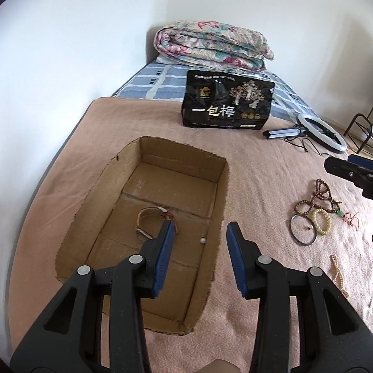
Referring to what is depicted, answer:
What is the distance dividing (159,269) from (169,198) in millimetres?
218

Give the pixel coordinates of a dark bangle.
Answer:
[303,230]

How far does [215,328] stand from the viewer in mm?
178

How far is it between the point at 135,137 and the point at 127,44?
54.8 centimetres

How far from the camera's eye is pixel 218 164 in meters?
0.289

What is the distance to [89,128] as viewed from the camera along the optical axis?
39.6cm

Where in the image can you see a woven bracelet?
(148, 218)

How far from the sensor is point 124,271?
67mm

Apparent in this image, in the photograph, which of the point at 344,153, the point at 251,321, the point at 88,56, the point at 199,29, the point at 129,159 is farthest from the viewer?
the point at 199,29

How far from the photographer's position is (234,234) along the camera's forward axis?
3.79 inches

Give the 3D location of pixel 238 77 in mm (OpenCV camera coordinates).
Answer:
(120, -260, 350)

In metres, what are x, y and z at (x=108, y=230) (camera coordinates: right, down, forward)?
(-0.119, 0.066, 0.247)

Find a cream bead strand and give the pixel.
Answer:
(338, 275)

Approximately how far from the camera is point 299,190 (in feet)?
1.114

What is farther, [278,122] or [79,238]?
[278,122]

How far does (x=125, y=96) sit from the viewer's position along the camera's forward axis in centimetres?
55.4

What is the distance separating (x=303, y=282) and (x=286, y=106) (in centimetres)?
87.7

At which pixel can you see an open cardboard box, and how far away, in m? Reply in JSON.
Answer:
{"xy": [104, 201], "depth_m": 0.247}

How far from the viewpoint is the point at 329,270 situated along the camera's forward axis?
0.222 meters

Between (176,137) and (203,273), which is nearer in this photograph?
(203,273)

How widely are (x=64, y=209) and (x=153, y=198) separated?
0.166 m

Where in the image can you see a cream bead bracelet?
(322, 221)

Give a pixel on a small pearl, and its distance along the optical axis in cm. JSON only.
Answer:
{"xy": [203, 240], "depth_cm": 24.8}
